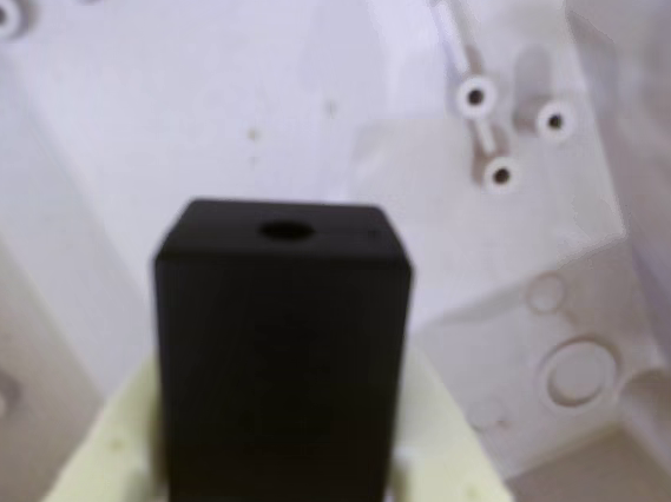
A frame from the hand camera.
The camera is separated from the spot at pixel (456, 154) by 15cm.
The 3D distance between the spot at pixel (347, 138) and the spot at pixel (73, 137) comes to 4cm.
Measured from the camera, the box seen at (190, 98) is 14cm away.
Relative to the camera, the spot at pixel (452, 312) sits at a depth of 16cm.
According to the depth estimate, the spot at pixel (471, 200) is 15cm from the camera.
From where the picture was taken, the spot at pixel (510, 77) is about 15cm away.
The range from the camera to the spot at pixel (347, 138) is 15cm.
